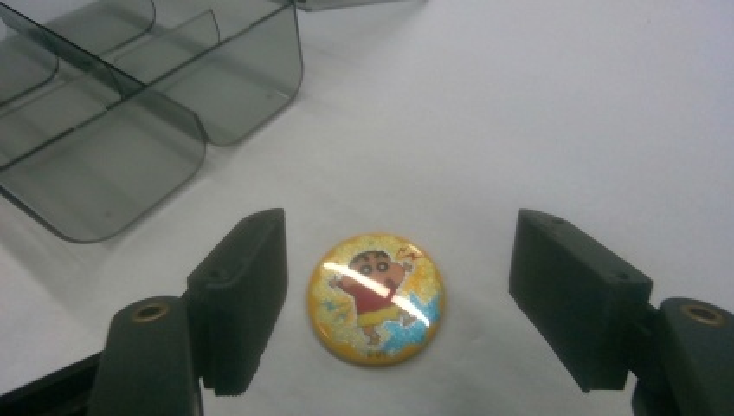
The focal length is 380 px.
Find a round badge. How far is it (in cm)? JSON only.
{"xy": [376, 288], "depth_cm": 12.3}
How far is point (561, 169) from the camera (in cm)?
16.1
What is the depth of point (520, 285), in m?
0.08
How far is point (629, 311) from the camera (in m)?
0.06
